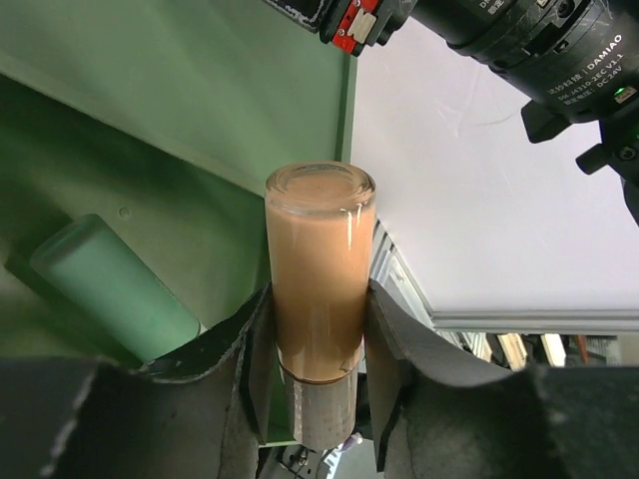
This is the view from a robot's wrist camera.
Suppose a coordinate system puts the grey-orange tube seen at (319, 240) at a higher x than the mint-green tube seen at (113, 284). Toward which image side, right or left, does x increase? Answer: right
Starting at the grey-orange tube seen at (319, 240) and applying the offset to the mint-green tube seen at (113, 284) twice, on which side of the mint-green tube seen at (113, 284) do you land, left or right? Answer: left
